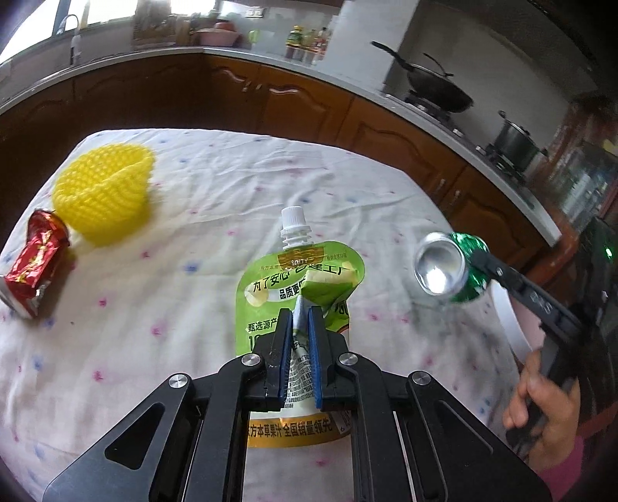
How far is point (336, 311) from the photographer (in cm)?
12.8

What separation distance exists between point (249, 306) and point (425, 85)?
1036 millimetres

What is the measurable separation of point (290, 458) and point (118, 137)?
0.47 m

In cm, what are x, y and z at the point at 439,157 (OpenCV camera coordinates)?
(47.1, -32.1, 64.3)

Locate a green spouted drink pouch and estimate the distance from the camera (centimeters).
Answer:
(309, 270), 12.8 centimeters

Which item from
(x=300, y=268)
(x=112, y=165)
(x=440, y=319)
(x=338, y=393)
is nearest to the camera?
(x=338, y=393)

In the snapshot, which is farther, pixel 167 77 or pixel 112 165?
pixel 167 77

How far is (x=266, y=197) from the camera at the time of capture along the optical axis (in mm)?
268

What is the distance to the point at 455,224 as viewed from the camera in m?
0.73

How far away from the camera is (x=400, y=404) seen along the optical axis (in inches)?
2.45

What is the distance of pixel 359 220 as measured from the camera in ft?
0.96

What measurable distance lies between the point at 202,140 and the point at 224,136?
0.134 feet

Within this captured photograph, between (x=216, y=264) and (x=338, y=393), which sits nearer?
(x=338, y=393)

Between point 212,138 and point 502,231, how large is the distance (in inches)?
36.47

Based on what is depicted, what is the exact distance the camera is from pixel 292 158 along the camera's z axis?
34.9 cm

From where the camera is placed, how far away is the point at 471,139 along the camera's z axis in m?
0.89

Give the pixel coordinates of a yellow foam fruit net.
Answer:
(104, 193)

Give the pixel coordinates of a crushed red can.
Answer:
(37,263)

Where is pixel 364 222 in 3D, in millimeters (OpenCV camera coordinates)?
(85, -40, 293)

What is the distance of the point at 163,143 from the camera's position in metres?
0.29
